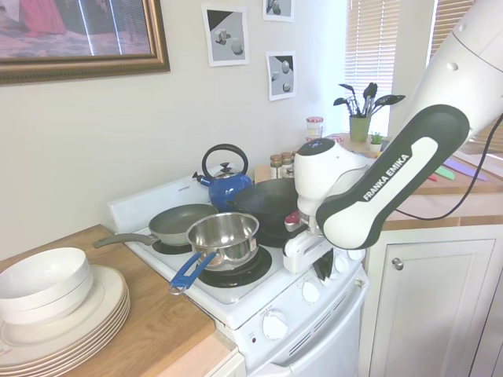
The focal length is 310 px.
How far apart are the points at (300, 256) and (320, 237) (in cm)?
6.1
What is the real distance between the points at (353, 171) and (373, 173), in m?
0.114
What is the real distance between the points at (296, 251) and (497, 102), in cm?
38.8
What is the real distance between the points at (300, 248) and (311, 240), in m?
0.031
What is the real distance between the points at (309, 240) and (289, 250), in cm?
4.4
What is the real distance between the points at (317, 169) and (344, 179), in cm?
5.0
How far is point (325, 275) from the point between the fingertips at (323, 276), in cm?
1.9
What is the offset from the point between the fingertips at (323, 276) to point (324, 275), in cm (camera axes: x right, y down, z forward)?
-0.1, -0.7, -2.0
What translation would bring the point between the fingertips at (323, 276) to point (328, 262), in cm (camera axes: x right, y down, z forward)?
0.3, -4.0, -3.2
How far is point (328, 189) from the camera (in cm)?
55.4
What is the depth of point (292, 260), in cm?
61.2
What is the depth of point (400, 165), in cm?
38.6
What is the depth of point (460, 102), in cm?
34.7
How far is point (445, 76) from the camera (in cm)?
35.4
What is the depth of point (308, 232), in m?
0.623
